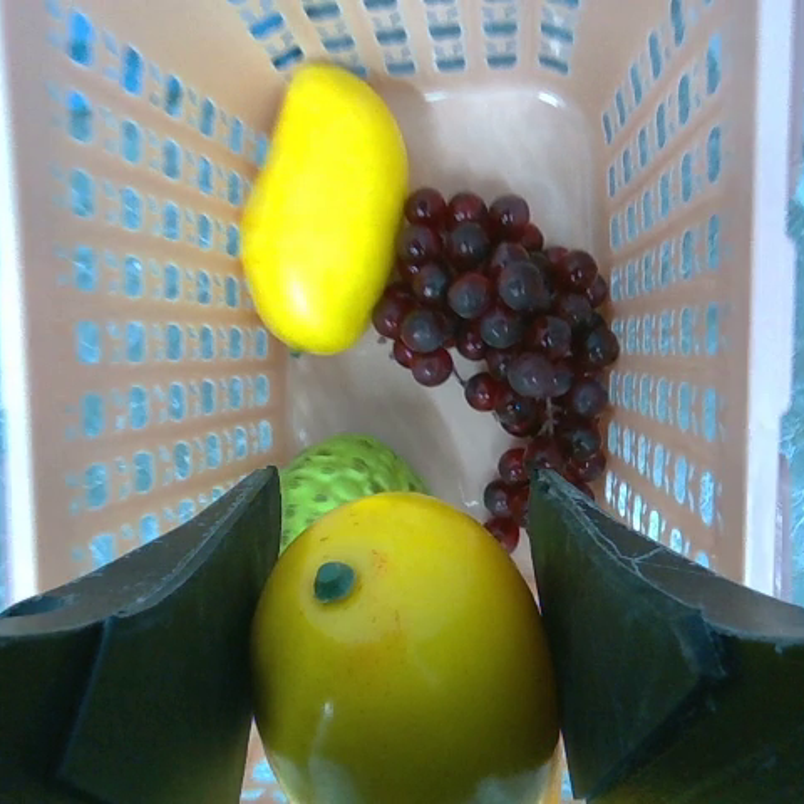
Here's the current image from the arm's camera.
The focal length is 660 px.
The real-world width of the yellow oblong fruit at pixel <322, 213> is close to 6.1 cm.
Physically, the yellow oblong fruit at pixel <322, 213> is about 11.2 cm in length.
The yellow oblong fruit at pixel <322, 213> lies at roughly 26.2 cm from the camera.
